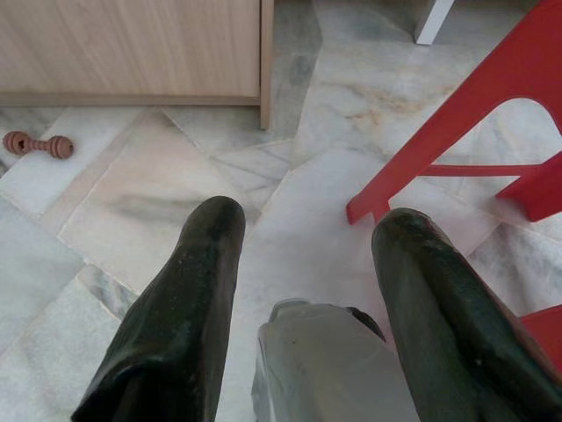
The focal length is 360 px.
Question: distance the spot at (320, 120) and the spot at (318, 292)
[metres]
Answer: 0.339m.

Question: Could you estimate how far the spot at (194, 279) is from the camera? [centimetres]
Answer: 6.3cm.

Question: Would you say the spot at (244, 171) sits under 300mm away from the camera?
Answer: No.

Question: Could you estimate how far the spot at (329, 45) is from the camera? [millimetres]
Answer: 807mm.

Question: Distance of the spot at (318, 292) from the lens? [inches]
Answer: 22.1in.

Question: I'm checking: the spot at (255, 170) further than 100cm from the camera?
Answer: No.

